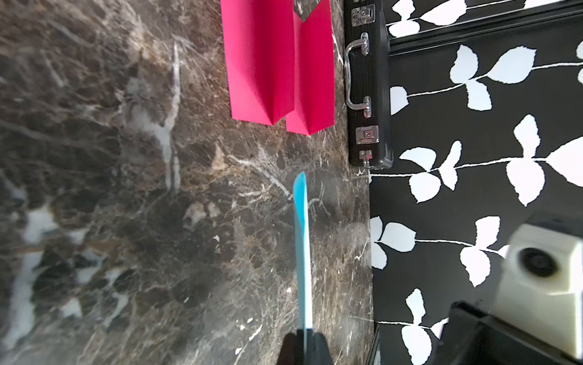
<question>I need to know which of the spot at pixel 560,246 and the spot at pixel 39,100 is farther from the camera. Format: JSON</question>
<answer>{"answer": "spot at pixel 560,246"}</answer>
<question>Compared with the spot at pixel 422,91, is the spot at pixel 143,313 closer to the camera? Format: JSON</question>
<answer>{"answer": true}</answer>
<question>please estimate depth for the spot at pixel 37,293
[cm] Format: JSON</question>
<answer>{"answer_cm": 8.9}</answer>
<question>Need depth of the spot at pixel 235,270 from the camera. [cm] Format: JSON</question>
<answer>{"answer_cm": 18.0}</answer>
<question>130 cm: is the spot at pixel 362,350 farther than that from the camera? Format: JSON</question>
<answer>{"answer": false}</answer>
